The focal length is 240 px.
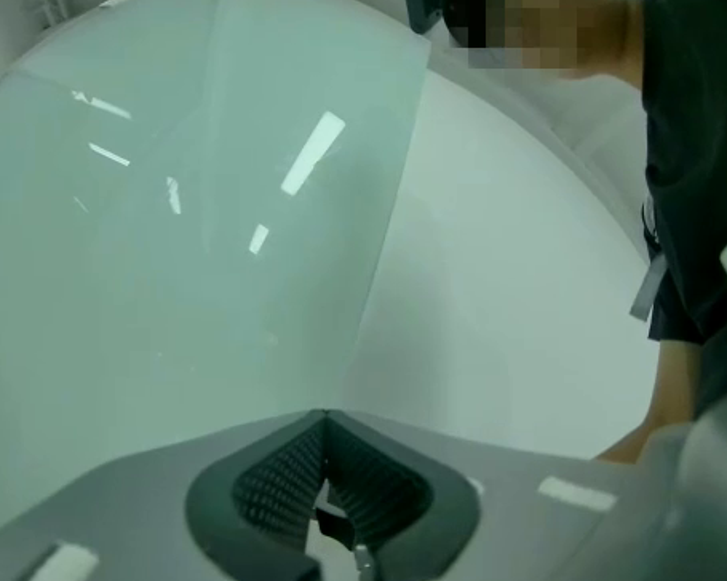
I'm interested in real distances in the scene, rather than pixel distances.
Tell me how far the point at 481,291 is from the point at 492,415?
0.823 feet

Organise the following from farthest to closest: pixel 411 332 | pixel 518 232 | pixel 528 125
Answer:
1. pixel 528 125
2. pixel 518 232
3. pixel 411 332

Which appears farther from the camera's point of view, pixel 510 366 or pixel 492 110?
pixel 492 110

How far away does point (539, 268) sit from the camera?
564mm

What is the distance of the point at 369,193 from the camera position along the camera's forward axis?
1.555 ft

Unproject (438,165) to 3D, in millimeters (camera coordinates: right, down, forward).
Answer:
(188, -304, 548)

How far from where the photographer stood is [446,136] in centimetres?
59.6

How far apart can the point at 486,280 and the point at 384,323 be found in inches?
10.07

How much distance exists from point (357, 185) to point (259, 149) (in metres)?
0.217

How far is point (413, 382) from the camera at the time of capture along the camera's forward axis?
1.299ft

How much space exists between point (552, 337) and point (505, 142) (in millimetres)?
625

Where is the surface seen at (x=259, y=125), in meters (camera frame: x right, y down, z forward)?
(-0.219, -0.370, 0.441)

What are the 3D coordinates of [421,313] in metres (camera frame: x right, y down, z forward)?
(0.103, 0.041, 0.431)

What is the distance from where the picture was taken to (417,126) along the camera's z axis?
0.574m

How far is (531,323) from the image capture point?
20.03 inches

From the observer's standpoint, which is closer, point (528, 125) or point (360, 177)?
point (360, 177)

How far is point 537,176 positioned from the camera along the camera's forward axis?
0.699 meters

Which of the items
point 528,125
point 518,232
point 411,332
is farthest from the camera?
point 528,125

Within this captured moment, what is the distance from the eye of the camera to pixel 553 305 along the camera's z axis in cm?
55.0

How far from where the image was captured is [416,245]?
1.526 ft

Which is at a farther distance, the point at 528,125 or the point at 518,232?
the point at 528,125

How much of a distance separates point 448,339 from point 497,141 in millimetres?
684

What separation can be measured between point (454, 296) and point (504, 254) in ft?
0.636
